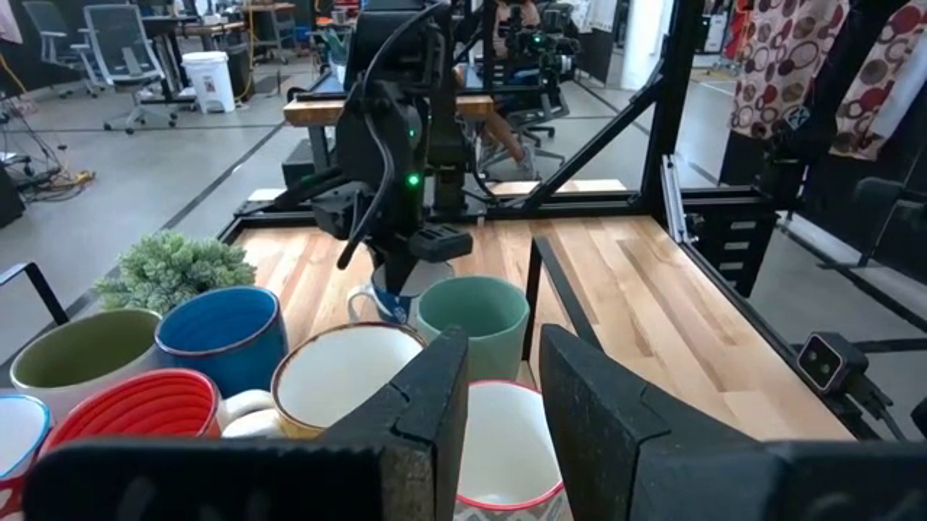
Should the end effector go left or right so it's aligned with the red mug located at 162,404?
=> left
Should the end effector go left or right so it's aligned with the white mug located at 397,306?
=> left
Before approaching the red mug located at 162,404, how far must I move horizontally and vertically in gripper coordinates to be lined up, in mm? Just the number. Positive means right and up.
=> [-205, -131]
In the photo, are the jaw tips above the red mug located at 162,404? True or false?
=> True
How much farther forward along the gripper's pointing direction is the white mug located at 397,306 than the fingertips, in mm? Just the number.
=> 356
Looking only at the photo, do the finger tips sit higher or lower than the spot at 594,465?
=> Higher
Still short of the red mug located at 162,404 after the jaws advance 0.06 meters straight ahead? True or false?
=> True
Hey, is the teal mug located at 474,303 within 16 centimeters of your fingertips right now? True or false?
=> False
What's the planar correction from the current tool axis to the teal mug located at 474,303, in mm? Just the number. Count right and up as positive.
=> [-4, -116]
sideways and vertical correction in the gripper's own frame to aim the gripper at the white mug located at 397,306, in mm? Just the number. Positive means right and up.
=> [-84, -156]
